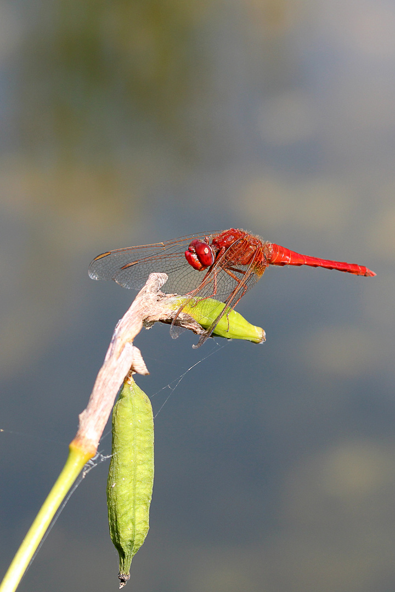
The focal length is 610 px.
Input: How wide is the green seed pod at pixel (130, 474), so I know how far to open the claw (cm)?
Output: Maybe 0.9 centimeters.
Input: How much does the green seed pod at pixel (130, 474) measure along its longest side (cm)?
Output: About 4.2 centimeters, I think.
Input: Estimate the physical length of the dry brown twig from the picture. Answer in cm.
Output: About 3.9 centimeters.
